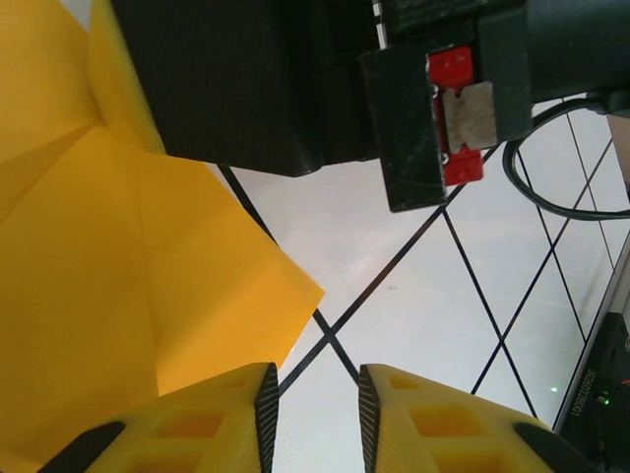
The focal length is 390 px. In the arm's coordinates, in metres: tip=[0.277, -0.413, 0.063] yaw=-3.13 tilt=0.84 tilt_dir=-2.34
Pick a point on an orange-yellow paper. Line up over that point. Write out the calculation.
Orange-yellow paper: pixel (143, 286)
Going straight down, the gripper lands at: (224, 348)
Gap right in the image: about -0.028 m
Gap up in the image: about 0.022 m
Image right, in the arm's axes = (cos(yaw), sin(yaw)) = (cos(-3.13), sin(-3.13)) = (-1.000, -0.012)
Image up, in the arm's axes = (-sin(yaw), cos(yaw)) = (0.012, -1.000)
Move = gap right * image right + gap up * image up = -0.028 * (-1.000, -0.012) + 0.022 * (0.012, -1.000) = (0.028, -0.022) m
New position = tip + move = (0.277, -0.413) + (0.028, -0.022) = (0.305, -0.435) m
Distance to move = sqrt(0.028^2 + (-0.022)^2) = 0.036 m
Lined up before the move (within 0.02 m)? 0.036 >= 0.02, so no
